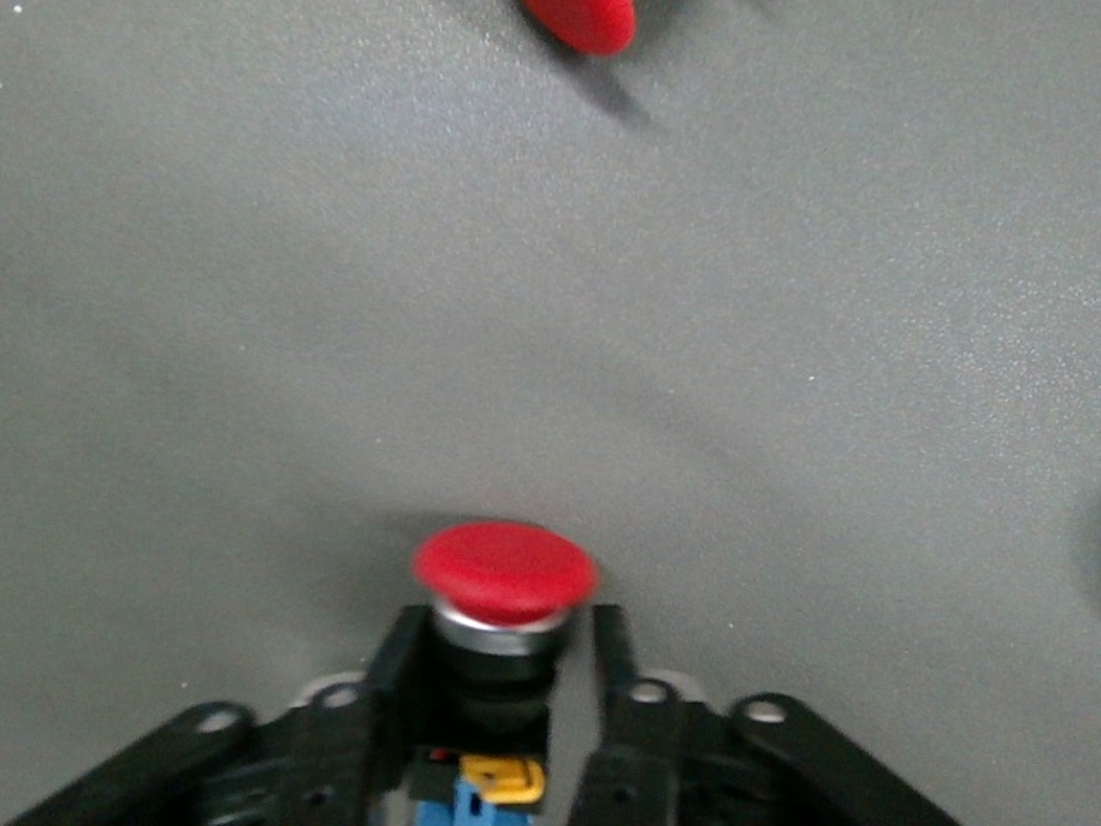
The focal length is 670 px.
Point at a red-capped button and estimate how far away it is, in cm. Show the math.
Pixel: (503, 572)
Edge pixels: (417, 573), (596, 573)
Size in the image = 596 - 417 = 179 px
Physical size ≈ 4.1 cm
Distance = focal length × physical size / size in the image = 670 × 4.1 / 179 = 15.3 cm
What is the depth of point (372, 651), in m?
0.17
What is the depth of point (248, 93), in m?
0.15
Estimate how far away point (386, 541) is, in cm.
16.8
